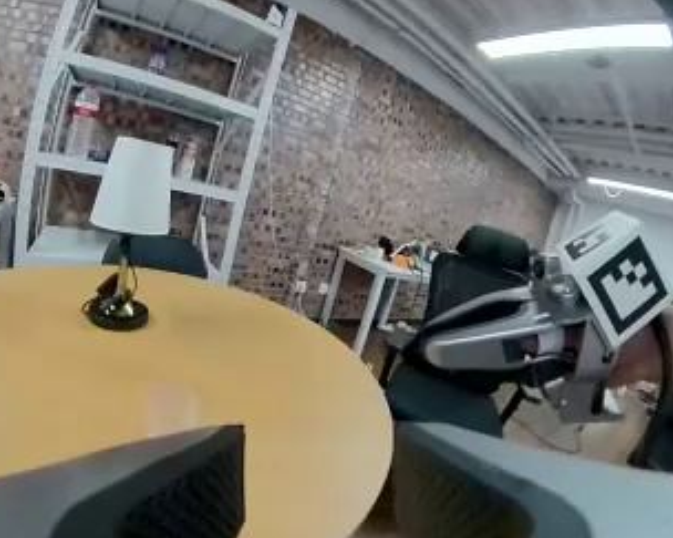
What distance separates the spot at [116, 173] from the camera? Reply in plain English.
Along the camera's viewing axis, the spot at [116, 173] is 1.8 feet out.
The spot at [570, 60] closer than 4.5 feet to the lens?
No.
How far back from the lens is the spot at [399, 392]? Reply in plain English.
In this image, the depth of the spot at [399, 392] is roughly 4.4 feet.
